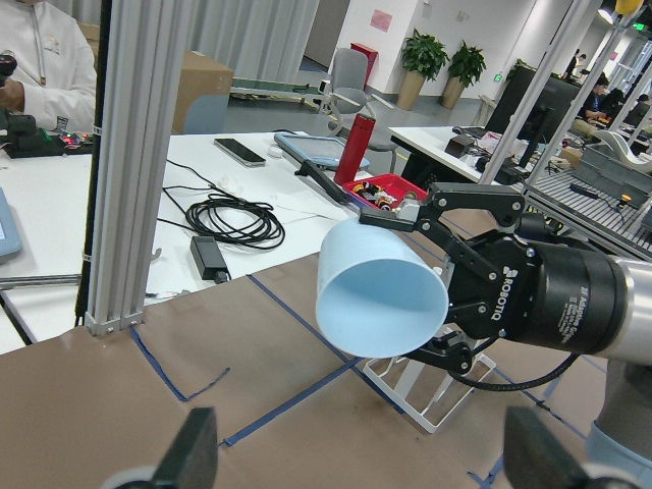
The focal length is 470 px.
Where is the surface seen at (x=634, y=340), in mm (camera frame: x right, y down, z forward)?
(213, 66, 328)

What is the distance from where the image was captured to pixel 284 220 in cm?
118.3

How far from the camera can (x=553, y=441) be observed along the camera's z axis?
0.122 meters

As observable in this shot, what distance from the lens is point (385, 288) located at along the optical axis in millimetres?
363

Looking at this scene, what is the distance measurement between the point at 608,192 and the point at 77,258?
2.259 metres

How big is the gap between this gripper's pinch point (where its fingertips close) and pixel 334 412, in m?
0.495

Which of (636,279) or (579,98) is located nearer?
(636,279)

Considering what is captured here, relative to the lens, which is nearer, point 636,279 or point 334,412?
point 636,279

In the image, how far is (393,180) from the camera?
5.214ft

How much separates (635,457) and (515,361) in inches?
19.20

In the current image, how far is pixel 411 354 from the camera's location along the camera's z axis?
36.7 centimetres

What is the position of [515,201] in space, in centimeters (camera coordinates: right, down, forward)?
(13.4, -3.2, 33.8)

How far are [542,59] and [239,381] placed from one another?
1190 millimetres

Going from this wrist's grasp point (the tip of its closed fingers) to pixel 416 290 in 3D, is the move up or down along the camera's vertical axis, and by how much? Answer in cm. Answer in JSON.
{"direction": "up", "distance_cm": 2.5}

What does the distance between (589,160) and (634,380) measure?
86.58 inches

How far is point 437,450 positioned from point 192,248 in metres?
0.588

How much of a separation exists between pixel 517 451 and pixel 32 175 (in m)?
1.105

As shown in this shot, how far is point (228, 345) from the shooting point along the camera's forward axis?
2.176 feet

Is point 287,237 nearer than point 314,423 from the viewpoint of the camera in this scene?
No

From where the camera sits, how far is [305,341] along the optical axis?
72.1 cm

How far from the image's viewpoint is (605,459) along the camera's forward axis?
1.330 ft

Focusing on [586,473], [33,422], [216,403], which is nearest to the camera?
[586,473]

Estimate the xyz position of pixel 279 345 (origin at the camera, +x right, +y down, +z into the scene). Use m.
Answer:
(-0.072, 0.147, 0.697)

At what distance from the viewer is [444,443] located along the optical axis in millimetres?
644

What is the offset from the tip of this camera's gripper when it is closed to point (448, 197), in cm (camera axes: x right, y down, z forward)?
(7.3, -9.3, 17.7)

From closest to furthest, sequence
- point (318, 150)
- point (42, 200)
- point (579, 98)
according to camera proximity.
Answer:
point (42, 200), point (318, 150), point (579, 98)

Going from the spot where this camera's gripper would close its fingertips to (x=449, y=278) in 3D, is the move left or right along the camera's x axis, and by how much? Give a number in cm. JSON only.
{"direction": "right", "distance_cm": 8.0}
